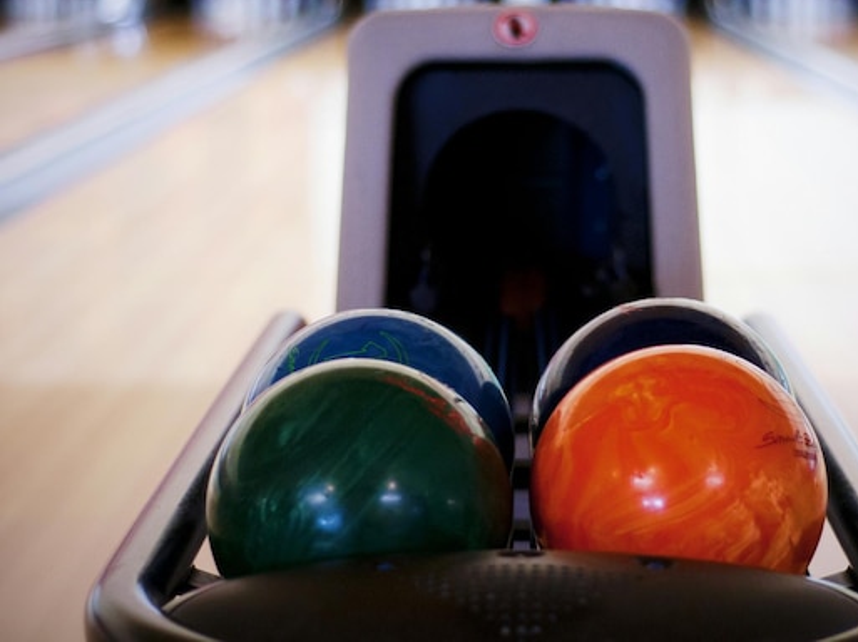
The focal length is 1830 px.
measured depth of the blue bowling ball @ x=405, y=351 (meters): 1.5
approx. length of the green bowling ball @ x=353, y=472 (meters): 0.2
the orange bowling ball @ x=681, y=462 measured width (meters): 0.2
